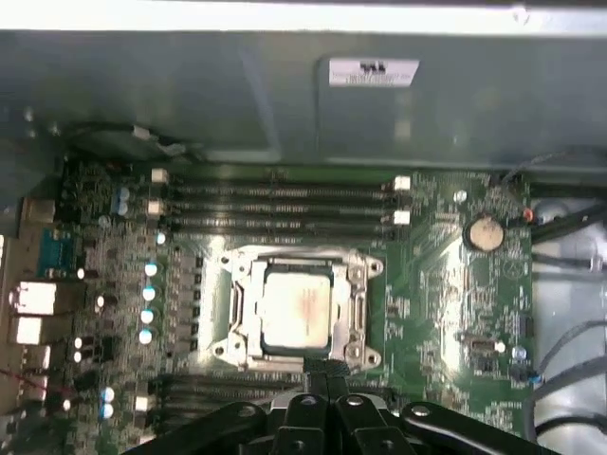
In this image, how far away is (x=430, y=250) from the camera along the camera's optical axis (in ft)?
0.77

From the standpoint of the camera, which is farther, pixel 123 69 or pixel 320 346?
pixel 320 346

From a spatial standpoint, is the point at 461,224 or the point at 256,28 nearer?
the point at 256,28

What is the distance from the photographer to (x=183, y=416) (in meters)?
0.23

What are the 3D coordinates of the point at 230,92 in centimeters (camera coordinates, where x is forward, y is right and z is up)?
(15.4, -2.9, 5.8)

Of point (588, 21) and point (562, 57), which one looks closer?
point (588, 21)

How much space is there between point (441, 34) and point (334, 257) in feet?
0.51

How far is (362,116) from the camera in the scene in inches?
6.72

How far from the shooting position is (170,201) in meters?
0.24

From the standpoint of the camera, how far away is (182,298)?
0.23 metres

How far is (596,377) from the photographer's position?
235mm

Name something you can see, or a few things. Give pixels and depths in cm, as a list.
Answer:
- motherboard (446, 285): 23.3 cm
- cpu (299, 305): 22.8 cm

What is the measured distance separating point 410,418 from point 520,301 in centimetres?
16.4

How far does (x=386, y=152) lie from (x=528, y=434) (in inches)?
7.24

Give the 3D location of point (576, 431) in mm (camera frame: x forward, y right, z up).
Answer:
(231, 170, -124)

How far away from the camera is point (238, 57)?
0.416 feet

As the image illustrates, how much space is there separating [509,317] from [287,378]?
14.2 cm

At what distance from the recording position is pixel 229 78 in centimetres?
14.2
